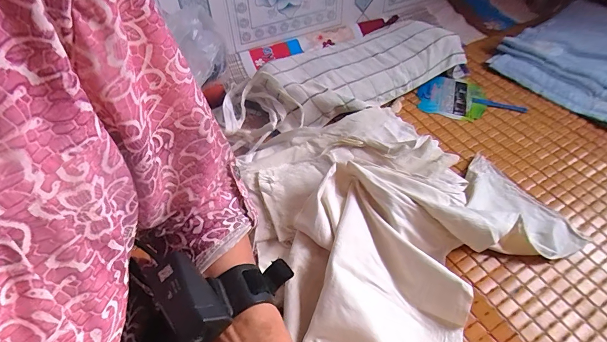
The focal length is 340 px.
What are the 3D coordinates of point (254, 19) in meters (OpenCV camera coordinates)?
(-0.132, -0.405, 0.909)

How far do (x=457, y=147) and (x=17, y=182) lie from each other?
768mm

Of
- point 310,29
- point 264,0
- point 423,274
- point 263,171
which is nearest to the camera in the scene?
point 423,274

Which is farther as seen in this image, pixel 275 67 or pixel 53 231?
pixel 275 67

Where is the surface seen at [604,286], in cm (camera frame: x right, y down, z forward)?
(48.8, 18.6, 55.1)

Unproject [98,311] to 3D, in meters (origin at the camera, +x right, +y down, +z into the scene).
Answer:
(-0.110, 0.075, 0.182)

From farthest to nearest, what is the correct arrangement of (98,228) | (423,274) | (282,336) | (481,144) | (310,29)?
(310,29) → (481,144) → (423,274) → (282,336) → (98,228)

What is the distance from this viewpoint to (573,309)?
1.718 ft

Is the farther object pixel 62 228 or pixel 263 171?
pixel 263 171

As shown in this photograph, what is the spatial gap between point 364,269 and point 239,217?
0.245 m

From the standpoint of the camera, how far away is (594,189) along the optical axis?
678mm

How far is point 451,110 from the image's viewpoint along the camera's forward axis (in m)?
0.824

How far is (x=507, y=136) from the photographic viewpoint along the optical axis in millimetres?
773

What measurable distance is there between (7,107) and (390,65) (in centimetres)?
78.7

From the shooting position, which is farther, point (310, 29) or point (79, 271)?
point (310, 29)

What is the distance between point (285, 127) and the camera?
2.418 feet

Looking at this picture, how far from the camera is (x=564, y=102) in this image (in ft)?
2.783

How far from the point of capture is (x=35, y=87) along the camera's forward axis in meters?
0.144

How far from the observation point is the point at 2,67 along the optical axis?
0.131m

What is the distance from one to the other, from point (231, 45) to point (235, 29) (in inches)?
1.73

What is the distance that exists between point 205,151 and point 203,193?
0.037m

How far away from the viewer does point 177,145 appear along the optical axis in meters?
0.258

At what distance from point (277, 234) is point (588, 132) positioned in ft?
2.482
